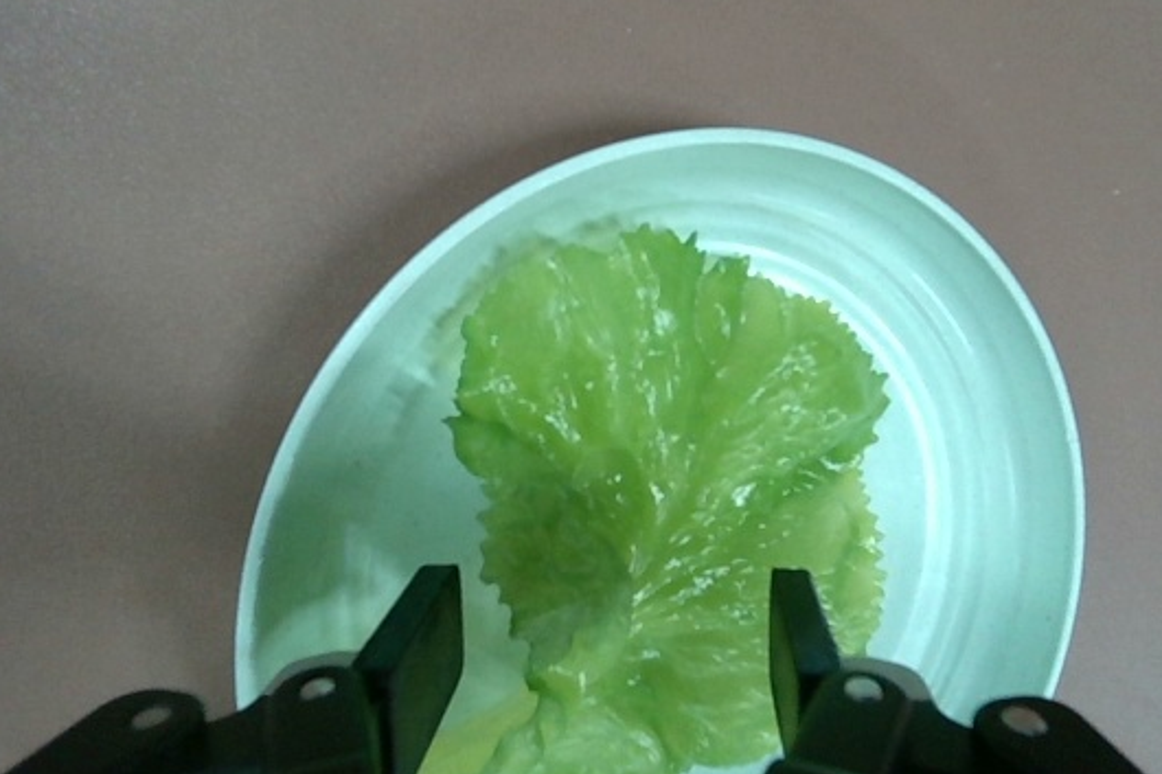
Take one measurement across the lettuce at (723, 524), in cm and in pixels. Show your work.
Real size ≈ 8.3 cm
Edge pixels: (484, 531), (876, 520)
Size in the image = √((876 − 484)² + (531 − 520)²) = 392 px
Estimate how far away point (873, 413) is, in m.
0.181
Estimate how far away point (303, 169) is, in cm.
17.2
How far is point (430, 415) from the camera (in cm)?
17.7
